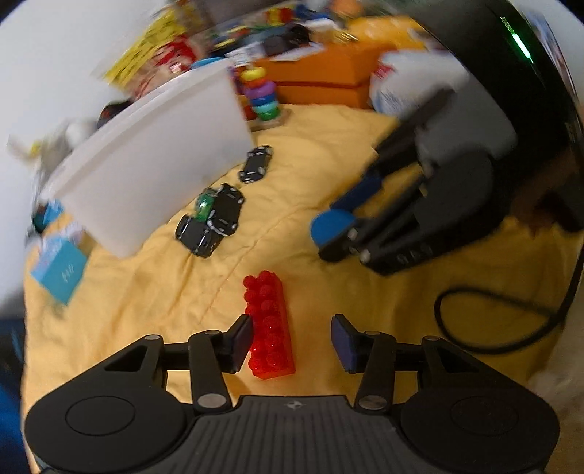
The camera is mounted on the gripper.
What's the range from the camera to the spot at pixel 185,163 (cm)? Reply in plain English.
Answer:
29.7 centimeters, roughly.
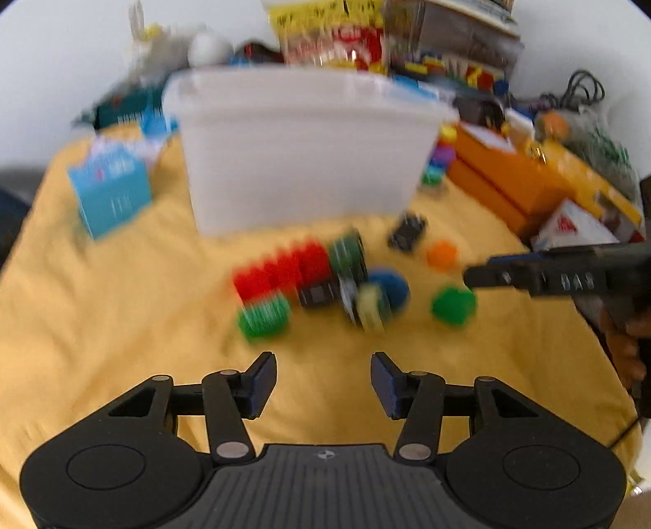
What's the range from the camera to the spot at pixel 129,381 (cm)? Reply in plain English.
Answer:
16.7 centimeters, roughly.
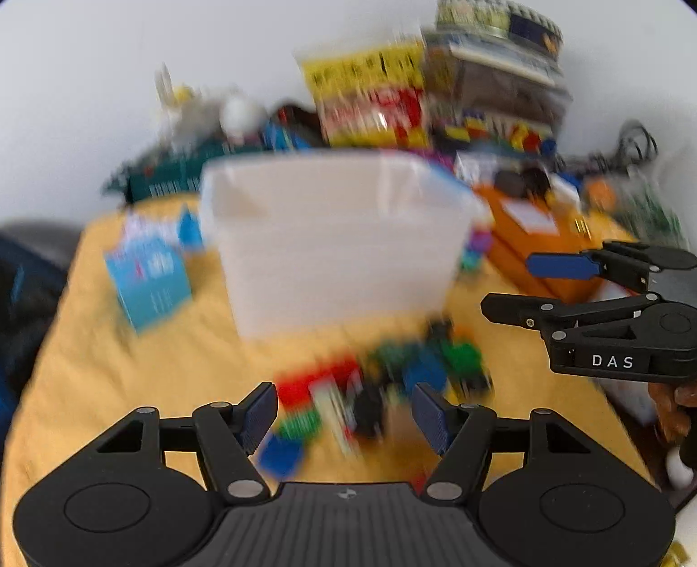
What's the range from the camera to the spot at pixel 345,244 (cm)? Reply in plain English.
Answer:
28.3 centimeters, roughly.
